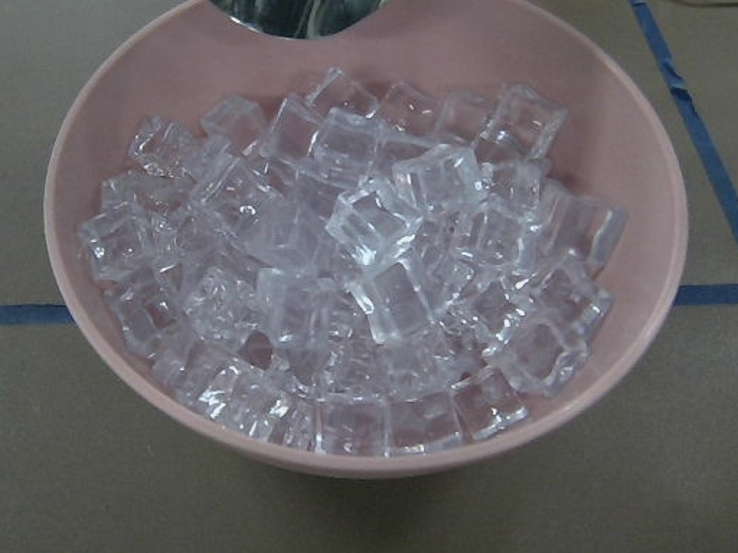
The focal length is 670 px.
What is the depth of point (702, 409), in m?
0.272
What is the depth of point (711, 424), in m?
0.269
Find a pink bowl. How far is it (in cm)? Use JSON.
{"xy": [446, 32], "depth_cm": 28.0}
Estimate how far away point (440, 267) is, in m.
0.236
